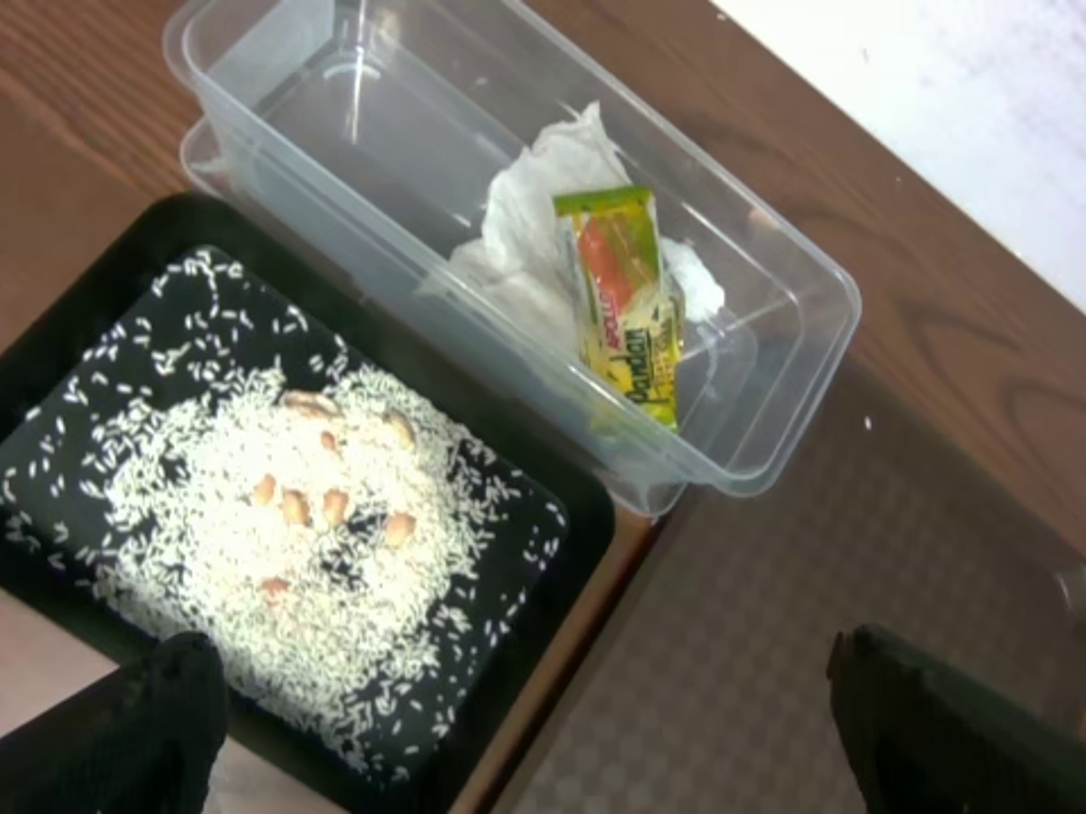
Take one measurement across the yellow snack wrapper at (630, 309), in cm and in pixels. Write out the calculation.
Real size ~ 5.5 cm
Opposite edges: (578, 319), (681, 301)
Size in pixels = sqrt((681 - 578)**2 + (319 - 301)**2) = 105 px
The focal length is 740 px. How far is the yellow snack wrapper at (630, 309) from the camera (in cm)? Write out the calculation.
Depth = focal length * real size / size in pixels = 740 * 5.5 / 105 = 38.8 cm
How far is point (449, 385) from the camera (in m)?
0.395
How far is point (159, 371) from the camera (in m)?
0.361
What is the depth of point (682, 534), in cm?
42.2
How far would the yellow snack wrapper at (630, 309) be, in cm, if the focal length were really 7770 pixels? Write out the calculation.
Depth = focal length * real size / size in pixels = 7770 * 5.5 / 105 = 407.0 cm
